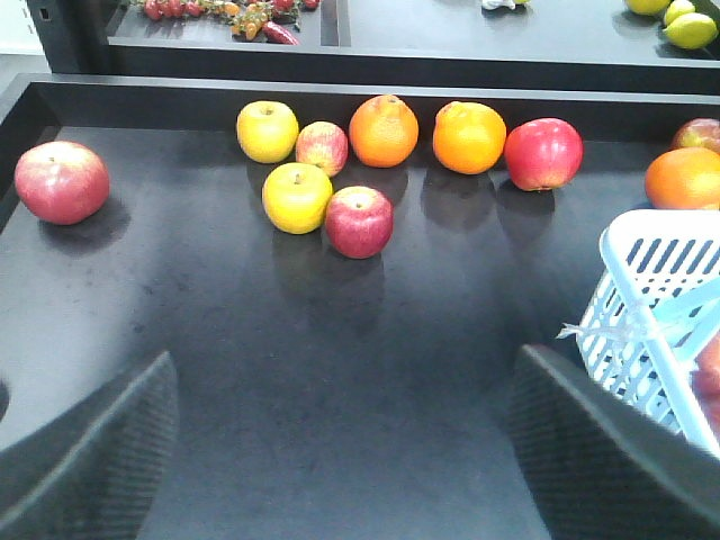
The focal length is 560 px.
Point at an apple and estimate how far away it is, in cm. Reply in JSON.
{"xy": [61, 177], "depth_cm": 59.2}
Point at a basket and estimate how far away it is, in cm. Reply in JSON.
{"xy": [650, 315], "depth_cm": 41.0}
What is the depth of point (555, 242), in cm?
67.2
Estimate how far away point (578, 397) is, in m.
0.093
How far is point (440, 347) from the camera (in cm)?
55.8
